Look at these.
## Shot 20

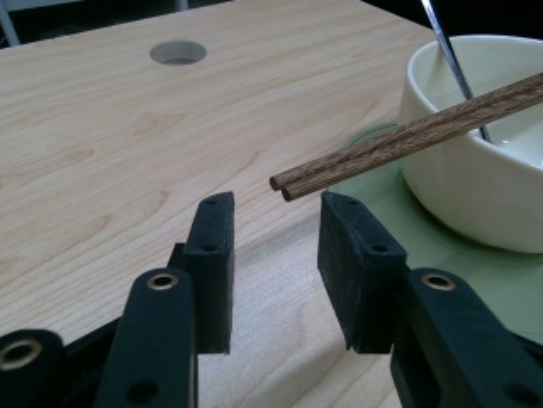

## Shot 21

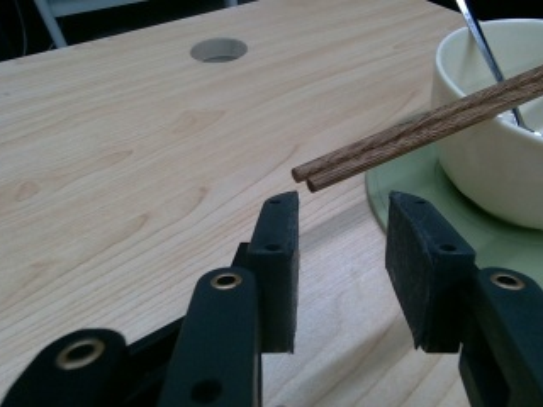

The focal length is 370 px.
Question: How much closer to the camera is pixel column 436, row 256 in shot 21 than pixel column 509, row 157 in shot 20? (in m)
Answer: 0.063

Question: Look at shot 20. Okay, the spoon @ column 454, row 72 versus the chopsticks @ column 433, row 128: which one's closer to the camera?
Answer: chopsticks

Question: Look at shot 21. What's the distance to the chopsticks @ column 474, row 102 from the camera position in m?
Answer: 0.133

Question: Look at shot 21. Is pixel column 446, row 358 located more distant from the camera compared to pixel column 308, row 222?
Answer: No

